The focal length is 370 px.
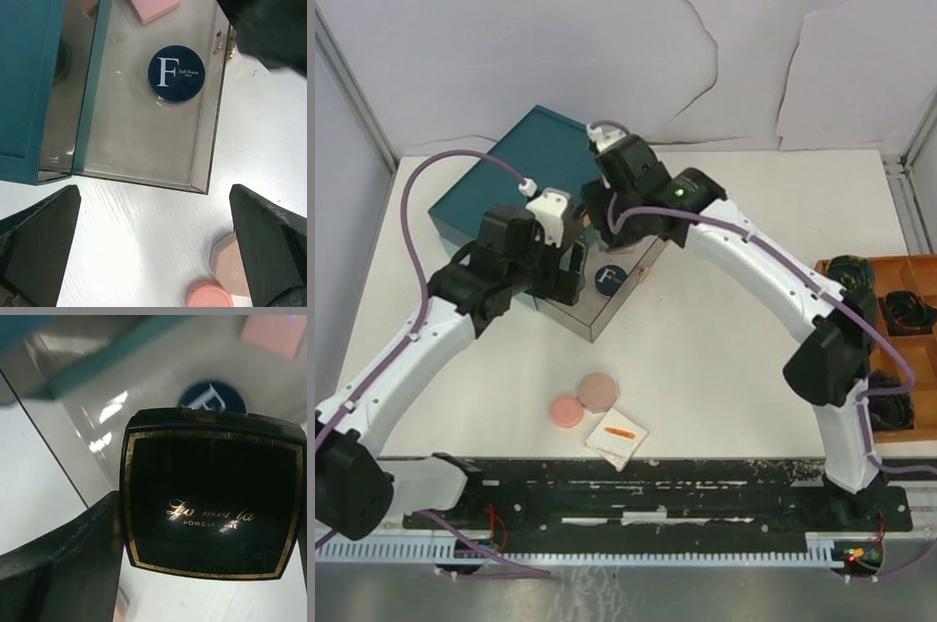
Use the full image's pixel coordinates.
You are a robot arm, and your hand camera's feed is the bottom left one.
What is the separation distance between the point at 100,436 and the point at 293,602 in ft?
0.833

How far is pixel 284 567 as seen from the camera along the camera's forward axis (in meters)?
0.134

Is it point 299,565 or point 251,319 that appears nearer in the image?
point 251,319

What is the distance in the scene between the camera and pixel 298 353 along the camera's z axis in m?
0.327

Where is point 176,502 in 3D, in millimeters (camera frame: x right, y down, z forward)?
(8, 12, 129)

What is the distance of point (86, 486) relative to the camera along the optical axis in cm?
38.4

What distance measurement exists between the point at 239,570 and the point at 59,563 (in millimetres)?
76

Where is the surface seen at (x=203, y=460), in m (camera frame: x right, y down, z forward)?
(0.017, -0.003, 0.121)

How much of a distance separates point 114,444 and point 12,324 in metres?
0.179

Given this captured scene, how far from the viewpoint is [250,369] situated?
337mm

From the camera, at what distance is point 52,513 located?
395mm

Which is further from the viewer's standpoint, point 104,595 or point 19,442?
point 19,442

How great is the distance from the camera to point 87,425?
0.375 meters

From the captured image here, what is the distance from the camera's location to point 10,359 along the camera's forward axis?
8.80 inches

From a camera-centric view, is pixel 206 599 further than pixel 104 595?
Yes

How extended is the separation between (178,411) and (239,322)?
0.248 metres

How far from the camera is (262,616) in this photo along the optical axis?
36.7 cm
